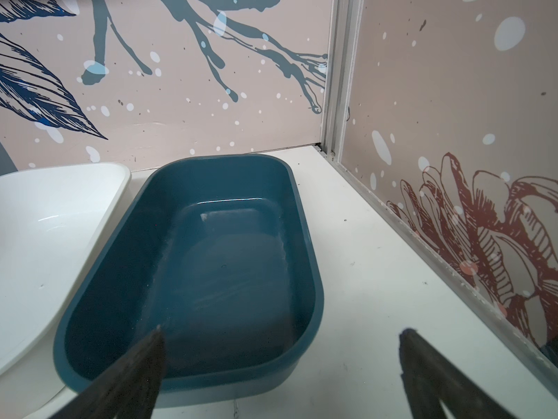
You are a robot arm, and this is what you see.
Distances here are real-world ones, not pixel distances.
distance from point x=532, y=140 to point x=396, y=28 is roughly 21.5 centimeters
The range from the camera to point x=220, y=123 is 45.6 centimeters.
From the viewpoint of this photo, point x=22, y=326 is 20.7 centimeters away.
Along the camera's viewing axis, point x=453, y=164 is 27.1 centimeters out.
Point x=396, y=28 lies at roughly 31.0 centimeters from the camera.
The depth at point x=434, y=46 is 26.2 centimeters.
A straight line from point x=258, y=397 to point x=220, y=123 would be 41.3 centimeters long.
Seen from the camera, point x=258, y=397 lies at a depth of 16.9 centimeters.
